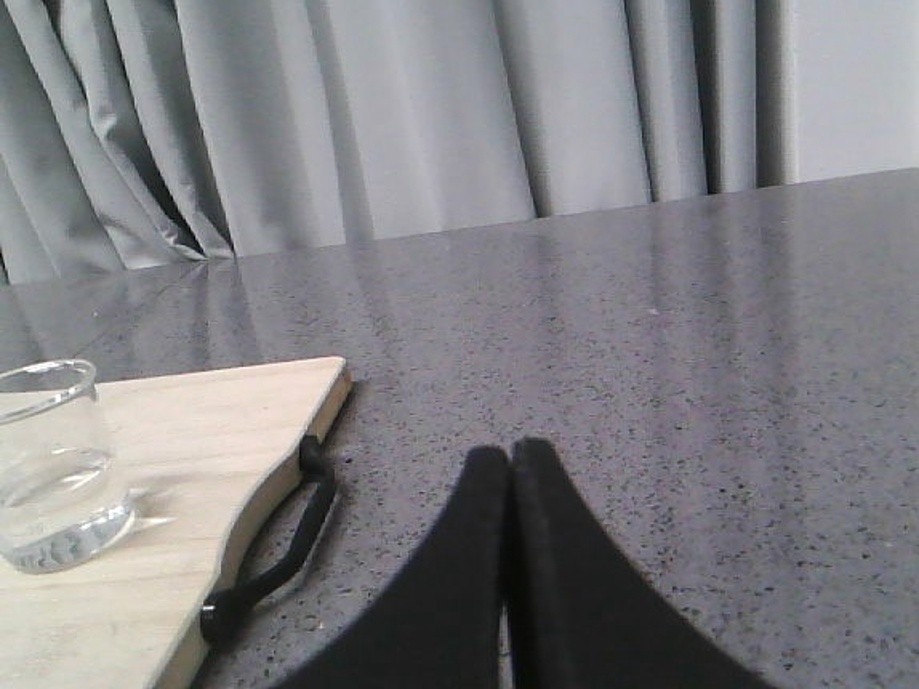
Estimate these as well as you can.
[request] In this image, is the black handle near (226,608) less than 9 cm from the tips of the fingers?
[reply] no
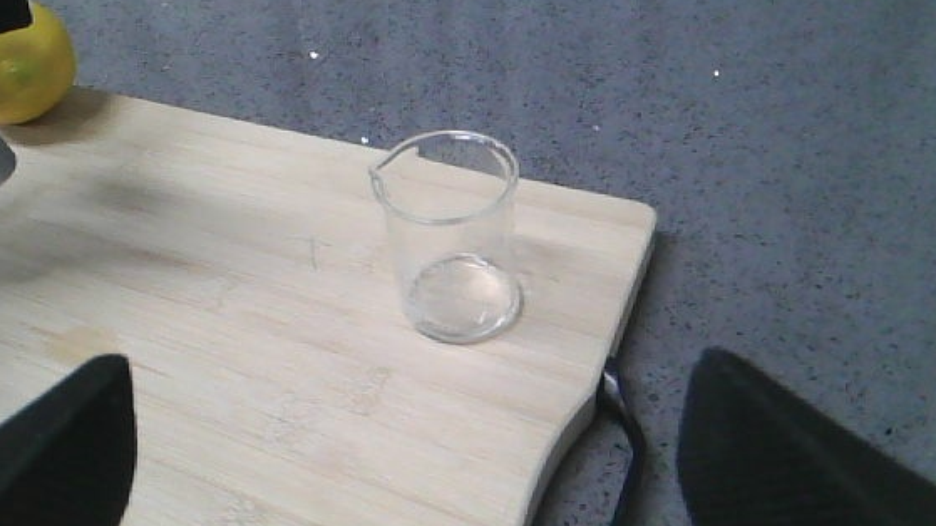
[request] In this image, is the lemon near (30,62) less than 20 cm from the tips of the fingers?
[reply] no
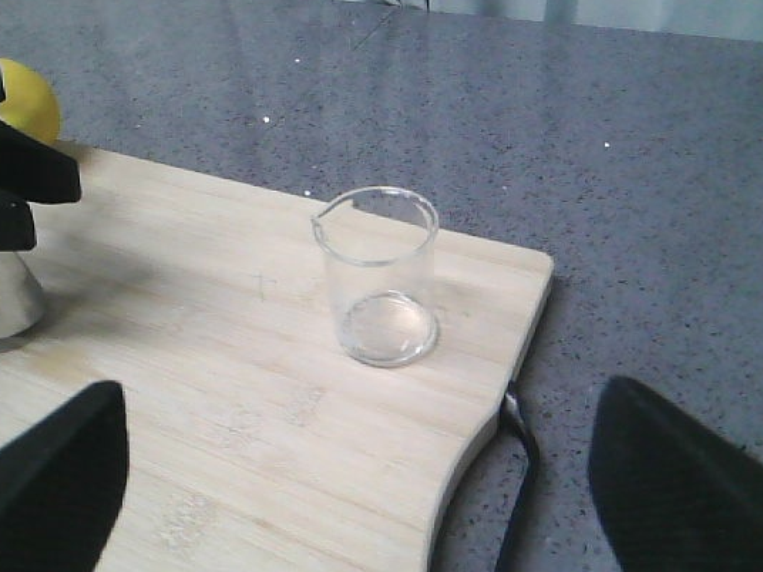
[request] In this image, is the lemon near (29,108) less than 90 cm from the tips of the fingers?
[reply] yes
